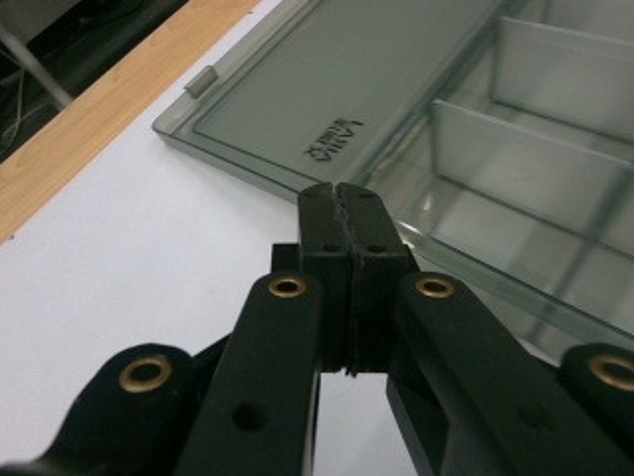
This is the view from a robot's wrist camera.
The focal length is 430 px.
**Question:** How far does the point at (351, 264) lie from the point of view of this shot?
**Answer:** 8.5 centimetres.

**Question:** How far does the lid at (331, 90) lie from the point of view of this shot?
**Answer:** 22.6 centimetres.

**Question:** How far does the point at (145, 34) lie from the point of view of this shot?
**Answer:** 161.0 centimetres.

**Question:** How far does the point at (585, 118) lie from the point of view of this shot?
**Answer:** 17.3 centimetres.

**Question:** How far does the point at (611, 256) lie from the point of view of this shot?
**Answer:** 15.0 centimetres.

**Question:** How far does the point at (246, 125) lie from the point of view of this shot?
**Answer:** 22.2 centimetres.

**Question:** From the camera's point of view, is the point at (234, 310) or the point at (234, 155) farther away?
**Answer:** The point at (234, 155).

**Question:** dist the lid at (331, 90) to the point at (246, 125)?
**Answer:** 4.8 centimetres.

